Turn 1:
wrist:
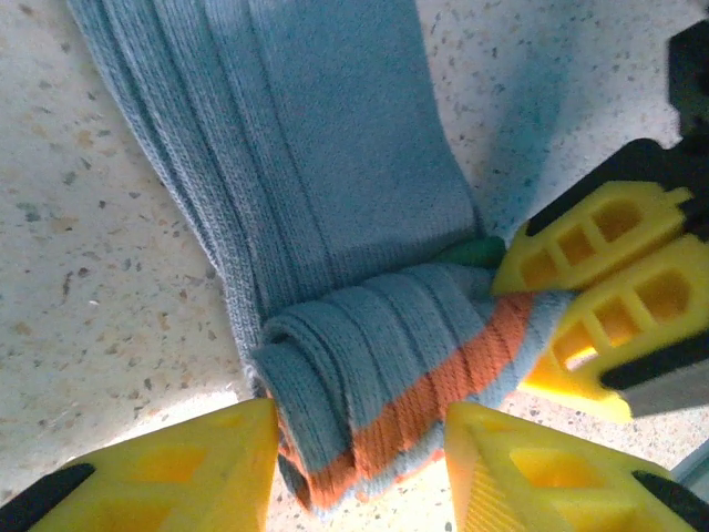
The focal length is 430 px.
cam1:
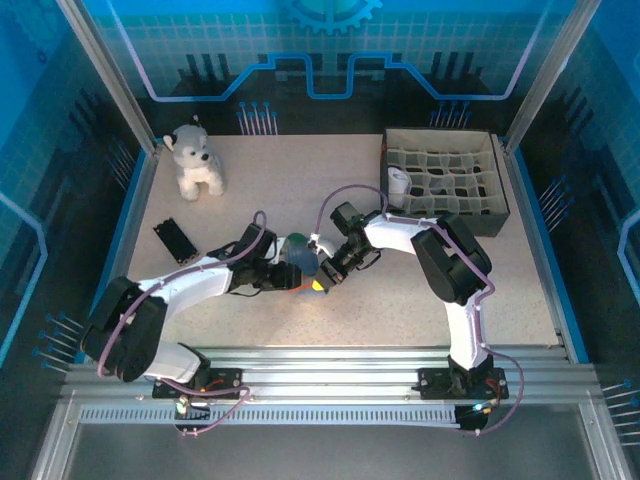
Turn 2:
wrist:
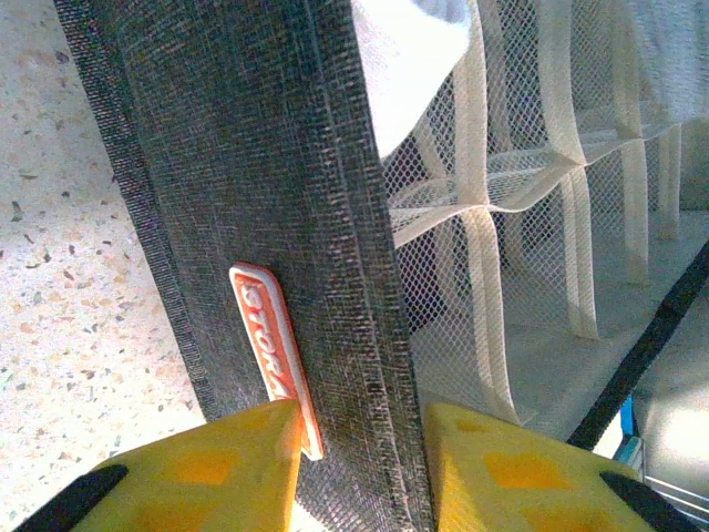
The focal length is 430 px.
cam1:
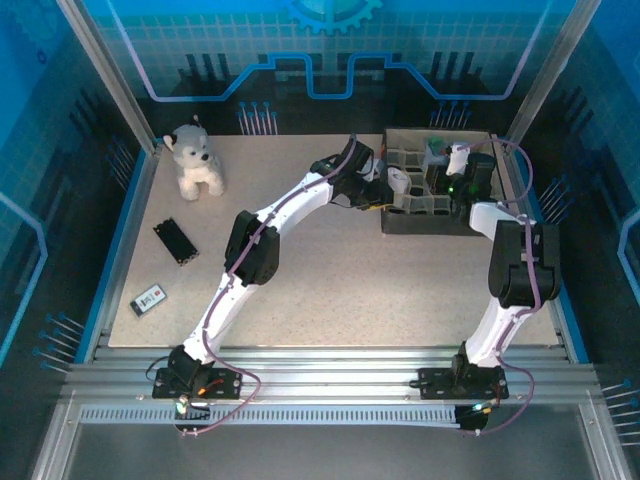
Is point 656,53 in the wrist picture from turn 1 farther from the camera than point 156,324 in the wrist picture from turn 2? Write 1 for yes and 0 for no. 1
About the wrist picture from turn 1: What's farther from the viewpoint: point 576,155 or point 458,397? point 576,155
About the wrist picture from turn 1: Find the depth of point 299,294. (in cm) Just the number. 11.3
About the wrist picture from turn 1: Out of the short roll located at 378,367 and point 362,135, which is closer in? short roll located at 378,367
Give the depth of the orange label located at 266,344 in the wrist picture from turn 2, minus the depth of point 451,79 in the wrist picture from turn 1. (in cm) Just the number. -4.5
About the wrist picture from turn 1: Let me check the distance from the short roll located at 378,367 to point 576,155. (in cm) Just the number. 13.9
